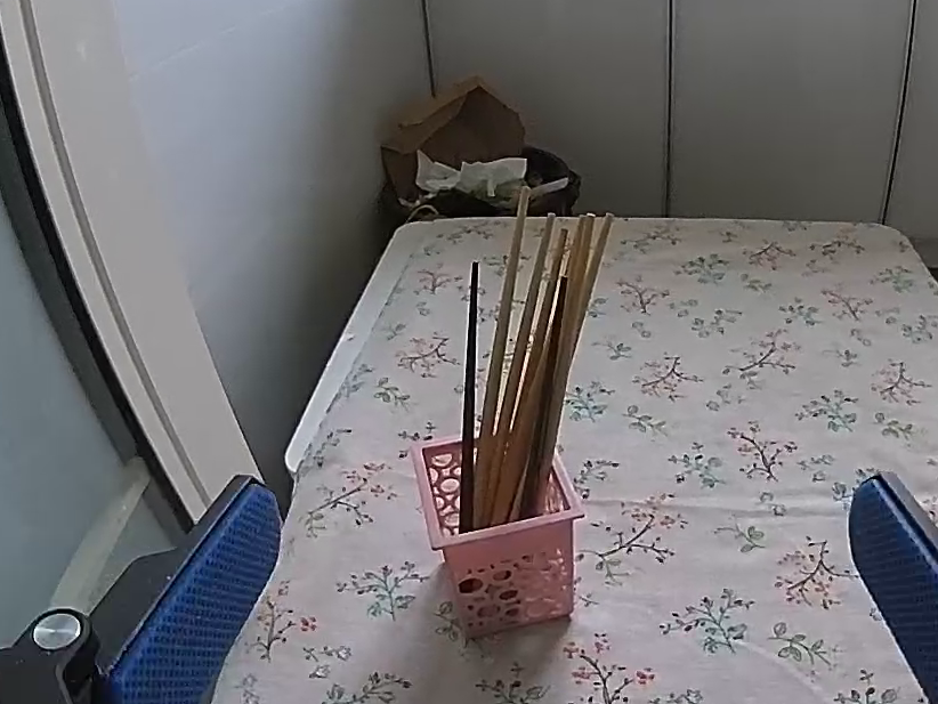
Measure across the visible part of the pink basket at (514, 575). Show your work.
Physical size ≈ 7.7 cm
Opposite edges: (430, 544), (584, 509)
Size in the image = √((584 - 430)² + (544 - 509)²) = 158 px
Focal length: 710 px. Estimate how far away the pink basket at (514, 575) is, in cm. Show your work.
Distance from the camera = focal length × physical size / size in the image = 710 × 7.7 / 158 = 34.6 cm
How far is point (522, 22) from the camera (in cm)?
106.2
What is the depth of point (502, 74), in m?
1.114
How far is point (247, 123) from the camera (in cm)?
60.1
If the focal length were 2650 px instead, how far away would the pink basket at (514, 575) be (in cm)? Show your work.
Distance from the camera = focal length × physical size / size in the image = 2650 × 7.7 / 158 = 129.1 cm
